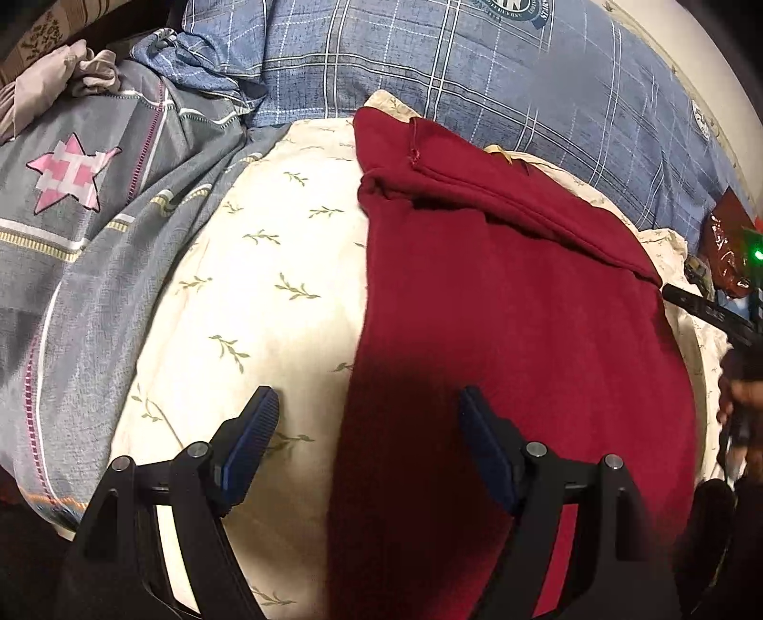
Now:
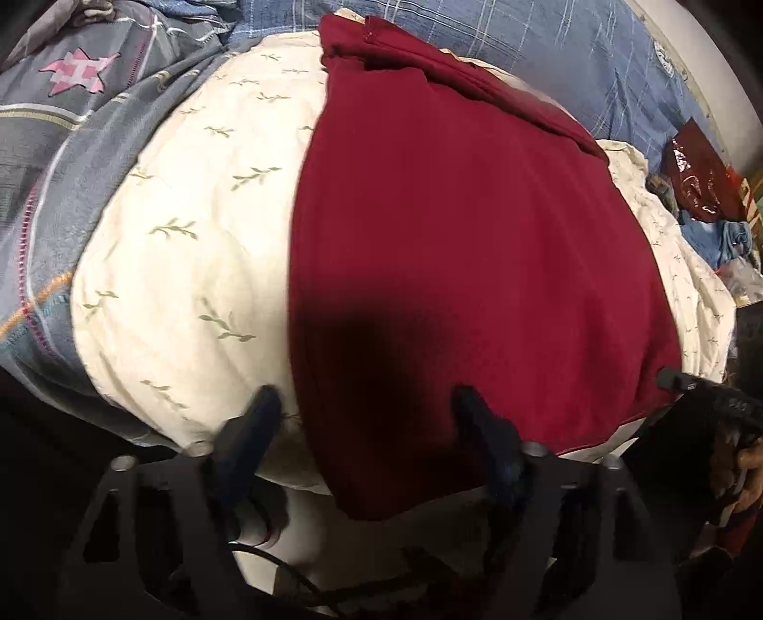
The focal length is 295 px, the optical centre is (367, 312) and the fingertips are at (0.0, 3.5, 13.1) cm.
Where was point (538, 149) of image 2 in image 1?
[593, 291]
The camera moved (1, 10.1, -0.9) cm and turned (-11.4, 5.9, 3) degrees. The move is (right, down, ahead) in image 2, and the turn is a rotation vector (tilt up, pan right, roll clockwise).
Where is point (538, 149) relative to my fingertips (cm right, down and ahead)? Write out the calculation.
Match in image 1: (593, 291)
Lens distortion: too large to triangulate
Estimated depth: about 20.5 cm
Right of the camera: about 15.6 cm
Down from the camera: about -14.9 cm
From the fingertips = (right, down, depth) - fingertips = (15.6, -14.9, 20.5) - (0.0, 3.5, 13.1) = (15.6, -18.4, 7.4) cm
Between the fingers? no
